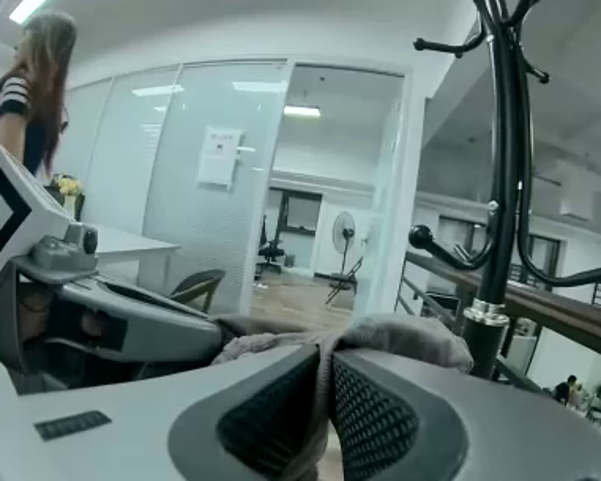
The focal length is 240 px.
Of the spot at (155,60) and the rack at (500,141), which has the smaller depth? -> the rack at (500,141)
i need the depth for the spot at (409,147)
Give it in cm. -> 145.8 cm
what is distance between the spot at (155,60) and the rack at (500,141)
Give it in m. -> 3.011 m
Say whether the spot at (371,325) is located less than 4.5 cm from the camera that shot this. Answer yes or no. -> no
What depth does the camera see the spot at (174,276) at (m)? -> 1.913 m
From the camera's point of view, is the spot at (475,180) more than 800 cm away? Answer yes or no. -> no
